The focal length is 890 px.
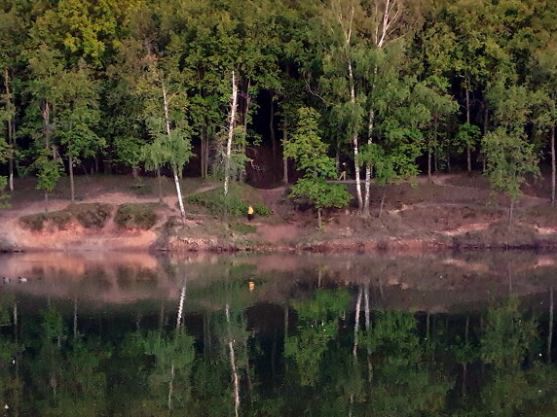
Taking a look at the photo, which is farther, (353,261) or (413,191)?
(413,191)

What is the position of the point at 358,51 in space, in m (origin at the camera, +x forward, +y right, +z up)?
(47.28, 4.23, 8.32)

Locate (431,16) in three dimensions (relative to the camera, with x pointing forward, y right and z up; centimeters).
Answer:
(5404, 921, 1159)

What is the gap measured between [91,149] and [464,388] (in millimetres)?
36495

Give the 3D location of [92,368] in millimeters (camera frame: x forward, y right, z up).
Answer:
(20043, -4202, -3638)

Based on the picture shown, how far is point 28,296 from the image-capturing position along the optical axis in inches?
1213

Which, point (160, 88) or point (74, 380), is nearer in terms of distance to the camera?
point (74, 380)

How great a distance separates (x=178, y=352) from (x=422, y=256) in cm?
2444

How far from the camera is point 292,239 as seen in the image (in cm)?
4744

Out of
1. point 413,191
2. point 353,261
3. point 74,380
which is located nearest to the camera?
point 74,380

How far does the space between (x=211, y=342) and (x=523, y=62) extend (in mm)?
35056

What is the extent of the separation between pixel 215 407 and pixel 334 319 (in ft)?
33.9

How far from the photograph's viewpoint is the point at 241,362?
21.0 meters

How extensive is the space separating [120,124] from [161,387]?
34.8 meters

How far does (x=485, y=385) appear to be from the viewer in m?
18.6

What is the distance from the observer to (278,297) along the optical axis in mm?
31054

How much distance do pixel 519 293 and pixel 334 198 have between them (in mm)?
17679

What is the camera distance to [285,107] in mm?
52627

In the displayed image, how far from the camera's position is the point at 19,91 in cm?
5410

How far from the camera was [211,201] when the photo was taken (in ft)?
161

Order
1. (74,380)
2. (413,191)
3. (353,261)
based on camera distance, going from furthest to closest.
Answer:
(413,191)
(353,261)
(74,380)

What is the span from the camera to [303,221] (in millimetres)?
48912

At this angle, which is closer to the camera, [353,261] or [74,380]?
[74,380]
